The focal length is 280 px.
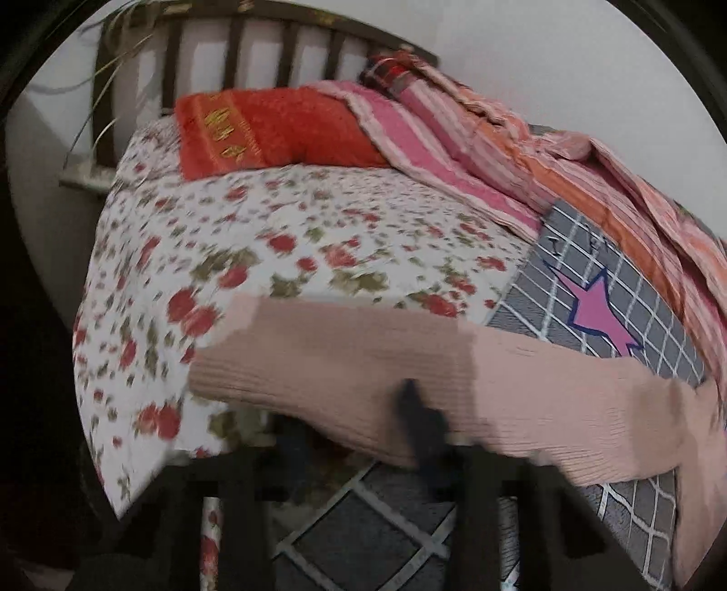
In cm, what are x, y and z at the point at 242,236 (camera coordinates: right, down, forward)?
(-8.4, -5.7, 18.2)

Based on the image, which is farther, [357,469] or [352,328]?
[352,328]

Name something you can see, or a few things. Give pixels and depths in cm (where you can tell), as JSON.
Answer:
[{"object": "dark slatted headboard", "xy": [236, 49]}, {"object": "floral quilt", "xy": [272, 236], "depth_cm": 18.7}, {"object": "orange-red pillow", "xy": [272, 127], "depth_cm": 30.9}]

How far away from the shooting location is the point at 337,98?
15.81 inches

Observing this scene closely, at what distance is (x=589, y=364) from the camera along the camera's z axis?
15.0 centimetres

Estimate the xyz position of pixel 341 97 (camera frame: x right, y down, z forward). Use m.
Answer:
(-0.035, -0.407, 0.402)

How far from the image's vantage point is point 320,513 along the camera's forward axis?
8.4 cm

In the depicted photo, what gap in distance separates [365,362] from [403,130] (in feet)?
1.55

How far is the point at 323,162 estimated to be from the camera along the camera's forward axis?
0.36 meters

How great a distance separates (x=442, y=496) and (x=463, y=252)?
215 millimetres

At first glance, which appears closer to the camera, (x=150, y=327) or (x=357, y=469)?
(x=357, y=469)

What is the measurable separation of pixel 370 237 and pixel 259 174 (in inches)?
6.86

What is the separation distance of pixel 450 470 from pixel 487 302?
142 mm

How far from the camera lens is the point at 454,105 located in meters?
0.38

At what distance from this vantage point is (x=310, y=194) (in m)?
0.25

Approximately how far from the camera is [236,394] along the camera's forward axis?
0.09 metres

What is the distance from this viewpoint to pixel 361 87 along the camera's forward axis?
0.44 meters
